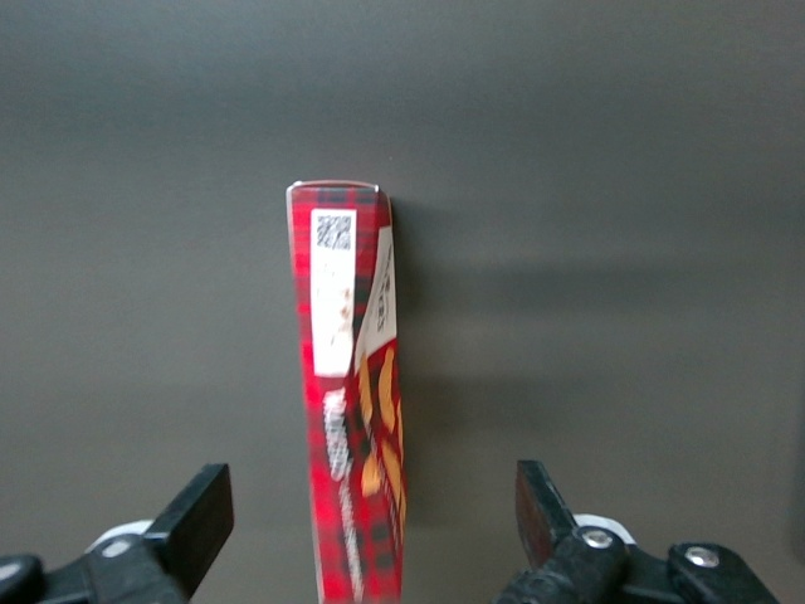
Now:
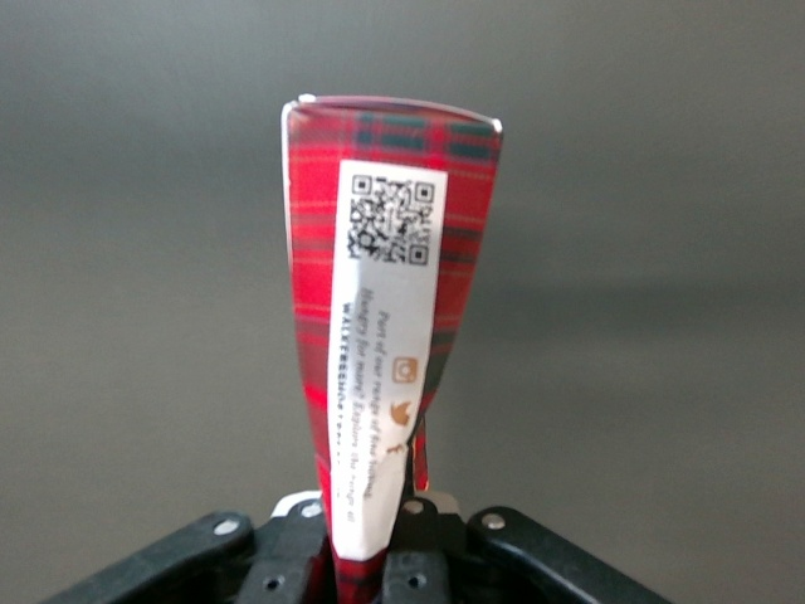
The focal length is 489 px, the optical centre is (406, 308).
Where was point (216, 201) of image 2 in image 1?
[211, 145]
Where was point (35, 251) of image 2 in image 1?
[33, 193]
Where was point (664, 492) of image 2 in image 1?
[637, 423]
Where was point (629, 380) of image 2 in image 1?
[606, 318]
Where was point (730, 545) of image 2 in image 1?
[694, 470]
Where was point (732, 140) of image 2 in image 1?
[710, 85]
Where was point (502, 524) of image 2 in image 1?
on the gripper
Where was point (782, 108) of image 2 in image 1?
[760, 54]
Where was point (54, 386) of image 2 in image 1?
[57, 327]
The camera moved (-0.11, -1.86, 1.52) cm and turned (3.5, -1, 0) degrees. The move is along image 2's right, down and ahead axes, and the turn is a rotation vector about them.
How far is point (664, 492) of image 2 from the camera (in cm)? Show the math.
Same point in image 1: (637, 423)
Lens distortion: small
Corrected for the turn = (637, 423) rotated by (-3.5, 1, 0) degrees = (651, 456)
Parallax in y = 456 - 492 = -36 px
Pixels from centre = 456 - 308 = 148 px
Depth = (focal length * move down - pixels from centre * move ahead) / parallax = (489 * (-1.86) - 148 * 1.52) / (-36) = (-909.54 - 224.96) / (-36) = -1134.5 / (-36) = 31.5 cm
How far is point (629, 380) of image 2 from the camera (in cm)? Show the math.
Same point in image 1: (606, 318)
Lens distortion: small
Corrected for the turn = (606, 318) rotated by (-3.5, 1, 0) degrees = (617, 348)
Parallax in y = 348 - 380 = -32 px
Pixels from centre = 348 - 308 = 40 px
Depth = (focal length * move down - pixels from centre * move ahead) / parallax = (489 * (-1.86) - 40 * 1.52) / (-32) = (-909.54 - 60.8) / (-32) = -970.34 / (-32) = 30.3 cm
